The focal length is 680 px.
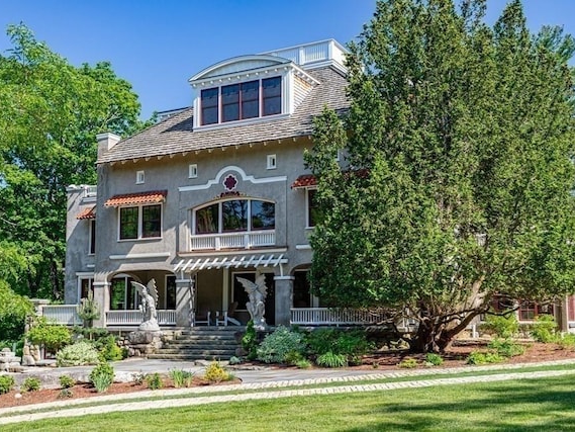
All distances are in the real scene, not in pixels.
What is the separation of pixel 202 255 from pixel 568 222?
13.2 meters

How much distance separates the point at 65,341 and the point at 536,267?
687 inches

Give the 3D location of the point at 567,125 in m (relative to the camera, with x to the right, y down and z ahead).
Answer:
(8.16, -2.62, 19.68)

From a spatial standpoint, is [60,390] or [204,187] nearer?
[60,390]

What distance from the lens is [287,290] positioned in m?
23.6

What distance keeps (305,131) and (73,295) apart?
1382 cm

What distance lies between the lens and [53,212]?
123ft

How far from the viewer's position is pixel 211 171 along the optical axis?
84.6ft

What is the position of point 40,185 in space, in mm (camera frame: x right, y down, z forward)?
(-13883, -1707, 38345)

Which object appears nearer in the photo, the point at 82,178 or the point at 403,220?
the point at 403,220

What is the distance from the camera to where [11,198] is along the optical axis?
37.2m

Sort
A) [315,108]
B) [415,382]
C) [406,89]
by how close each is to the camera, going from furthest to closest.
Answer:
[315,108]
[406,89]
[415,382]

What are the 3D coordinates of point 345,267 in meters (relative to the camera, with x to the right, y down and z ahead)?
(1.53, 1.37, 17.95)

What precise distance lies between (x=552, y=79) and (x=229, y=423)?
48.9 feet

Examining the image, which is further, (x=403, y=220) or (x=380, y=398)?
(x=403, y=220)

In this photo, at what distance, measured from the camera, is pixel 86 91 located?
1378 cm

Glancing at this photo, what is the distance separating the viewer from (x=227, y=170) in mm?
25402

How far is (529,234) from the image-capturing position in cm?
1706

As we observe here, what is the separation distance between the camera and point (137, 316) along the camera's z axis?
26081 millimetres

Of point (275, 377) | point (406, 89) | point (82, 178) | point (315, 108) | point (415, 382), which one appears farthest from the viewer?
point (82, 178)

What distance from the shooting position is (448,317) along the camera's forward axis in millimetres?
18561

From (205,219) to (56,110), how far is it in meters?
13.0

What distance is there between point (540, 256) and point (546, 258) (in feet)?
0.49
